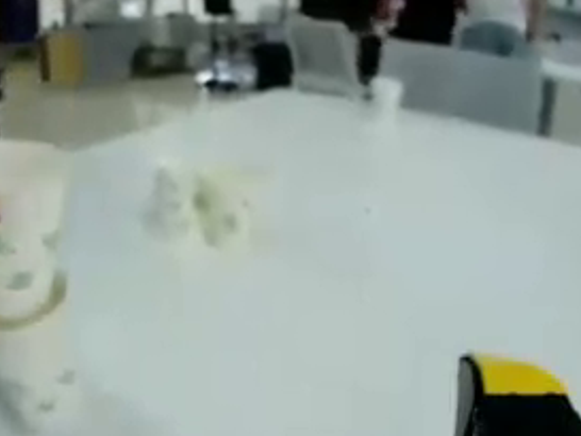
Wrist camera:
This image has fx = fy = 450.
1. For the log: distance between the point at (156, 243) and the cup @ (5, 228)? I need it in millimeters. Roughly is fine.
Around 309 millimeters.
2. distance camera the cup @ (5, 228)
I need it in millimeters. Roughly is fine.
Around 173 millimeters.
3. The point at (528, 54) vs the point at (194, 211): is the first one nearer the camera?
Nope.
